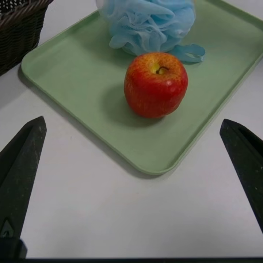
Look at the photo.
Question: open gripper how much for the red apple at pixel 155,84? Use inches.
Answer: Somewhere near 3.0 inches.

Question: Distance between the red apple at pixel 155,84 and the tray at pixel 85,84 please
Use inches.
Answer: Looks like 4.7 inches.

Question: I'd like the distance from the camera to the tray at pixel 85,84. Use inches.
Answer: Depth: 13.6 inches.

